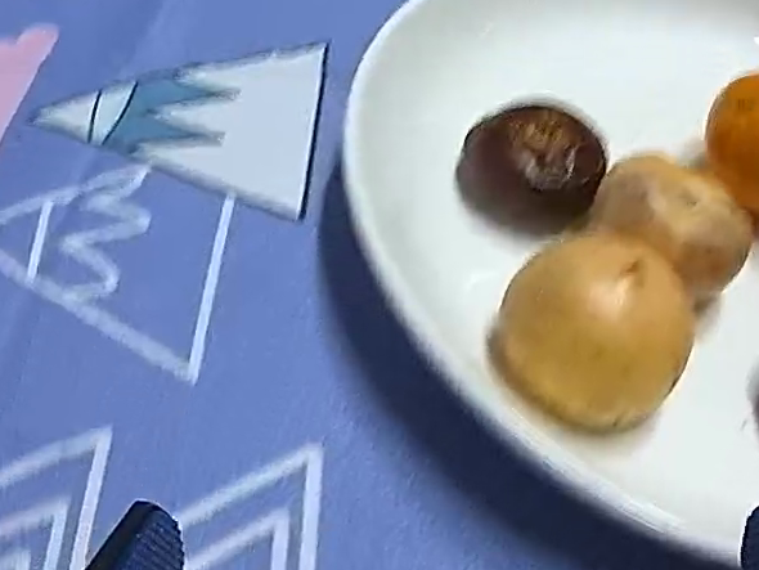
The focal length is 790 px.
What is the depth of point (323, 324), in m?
0.210
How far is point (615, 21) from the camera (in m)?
0.295
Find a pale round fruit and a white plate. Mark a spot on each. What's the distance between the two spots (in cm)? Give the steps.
Pale round fruit: pixel (592, 333), depth ≈ 17.1 cm
White plate: pixel (628, 37), depth ≈ 29.5 cm
Gap across the image ≈ 11.6 cm
Depth gap = 29.5 - 17.1 = 12.4 cm
Straight-line distance = √(gap across the image² + depth gap²) = √(11.6² + 12.4²) = 17.0 cm
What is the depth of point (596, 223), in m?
0.208
